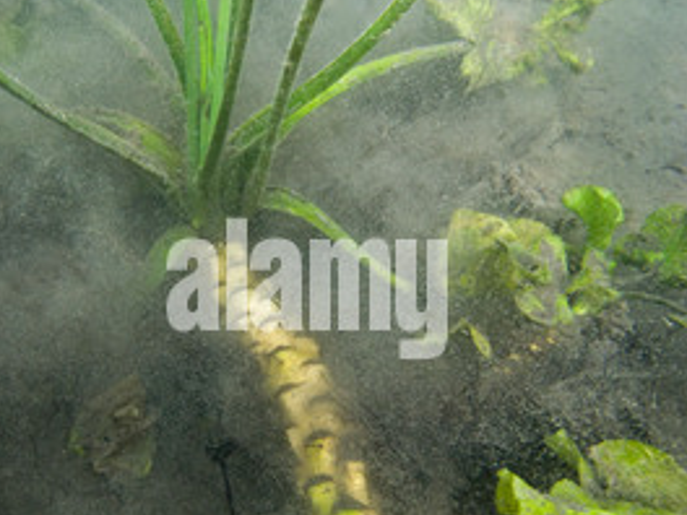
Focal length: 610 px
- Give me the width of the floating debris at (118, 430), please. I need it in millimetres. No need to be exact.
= 98
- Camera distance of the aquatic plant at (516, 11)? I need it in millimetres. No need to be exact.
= 924
